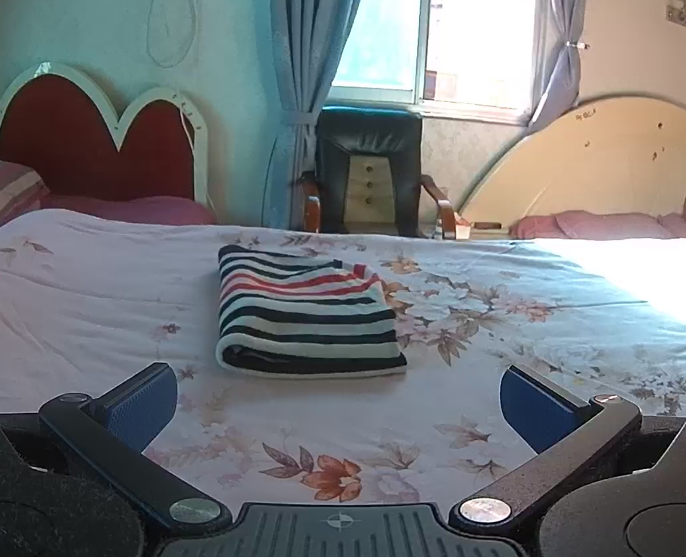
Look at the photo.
For the red headboard at pixel column 76, row 136 versus the floral bedspread at pixel column 76, row 308, closer to the camera is the floral bedspread.
Comparing point column 220, row 489 and the cream headboard at pixel column 606, row 163, the smaller distance from the camera belongs to point column 220, row 489.
Of the black chair at pixel column 371, row 169 and point column 236, row 468, the one with the larger depth is the black chair at pixel column 371, row 169.
Looking through the camera, point column 318, row 354 is about 22.7 inches away.
The segment joining point column 220, row 489 and the cream headboard at pixel column 606, row 163 has a length of 96.1 inches.
The range from the camera to point column 675, row 292 is 33.2 inches.
From where the picture was taken, point column 274, row 30 is about 71.2 inches away.
In camera coordinates, point column 661, row 100 has a depth of 82.8 inches.
